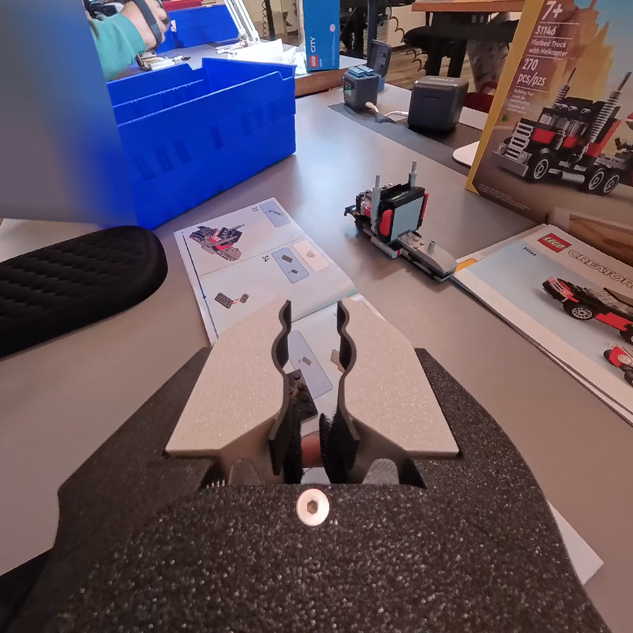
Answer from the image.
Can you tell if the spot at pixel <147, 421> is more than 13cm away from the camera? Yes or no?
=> no
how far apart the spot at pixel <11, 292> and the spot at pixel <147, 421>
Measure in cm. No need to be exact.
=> about 29cm
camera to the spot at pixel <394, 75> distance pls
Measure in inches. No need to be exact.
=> about 139in
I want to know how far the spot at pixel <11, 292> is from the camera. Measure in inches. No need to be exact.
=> about 10in
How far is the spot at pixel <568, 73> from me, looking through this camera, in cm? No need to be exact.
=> about 21cm
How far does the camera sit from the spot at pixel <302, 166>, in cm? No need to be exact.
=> about 40cm
